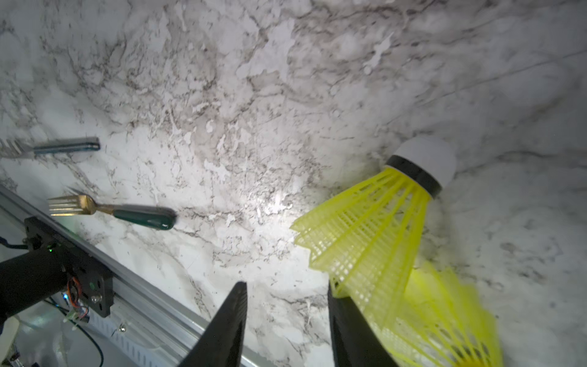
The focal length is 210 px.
> Asked which side of the shuttlecock near (443, 330) the fork near (80, 204) is on, which answer would be a lie, right or left?
Right.
> Which side of the frame should the arm head for if it wants to avoid the fork near (80, 204): left or right?
Right.
> If the shuttlecock near (443, 330) were removed, would the number of items to the right of the gripper, from the camera's view, go down?
Yes.
